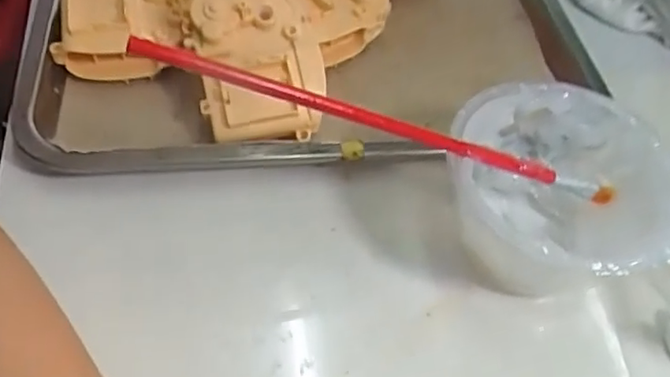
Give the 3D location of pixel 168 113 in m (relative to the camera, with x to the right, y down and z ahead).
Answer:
(-0.100, -0.045, 0.364)

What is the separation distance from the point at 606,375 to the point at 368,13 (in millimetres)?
248

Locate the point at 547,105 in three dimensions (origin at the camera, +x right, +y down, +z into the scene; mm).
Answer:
(111, -44, 317)

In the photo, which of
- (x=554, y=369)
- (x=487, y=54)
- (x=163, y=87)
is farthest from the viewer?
(x=487, y=54)

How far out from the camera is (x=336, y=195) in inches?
13.23

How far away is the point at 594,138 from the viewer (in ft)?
1.062

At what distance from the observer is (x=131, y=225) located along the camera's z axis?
316 mm

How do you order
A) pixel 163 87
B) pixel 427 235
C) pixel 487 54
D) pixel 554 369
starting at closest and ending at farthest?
pixel 554 369
pixel 427 235
pixel 163 87
pixel 487 54

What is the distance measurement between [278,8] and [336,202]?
11.6 cm

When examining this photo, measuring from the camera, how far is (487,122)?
31.6 cm

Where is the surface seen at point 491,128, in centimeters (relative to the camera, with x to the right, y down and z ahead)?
(8.3, -3.1, 32.0)

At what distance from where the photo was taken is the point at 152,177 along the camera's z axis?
0.332 m

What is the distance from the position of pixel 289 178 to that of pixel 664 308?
0.211 m

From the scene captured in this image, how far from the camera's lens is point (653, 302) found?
0.318 metres

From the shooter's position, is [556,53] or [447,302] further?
[556,53]

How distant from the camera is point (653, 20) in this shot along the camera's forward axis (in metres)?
0.453

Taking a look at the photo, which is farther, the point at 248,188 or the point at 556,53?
the point at 556,53

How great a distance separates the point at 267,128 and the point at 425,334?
0.137 metres

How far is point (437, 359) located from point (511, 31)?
25.5 centimetres

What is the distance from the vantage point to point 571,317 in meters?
0.306

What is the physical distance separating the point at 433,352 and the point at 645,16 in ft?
1.067

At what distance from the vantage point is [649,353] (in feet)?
0.983

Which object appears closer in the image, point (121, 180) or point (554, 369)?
point (554, 369)
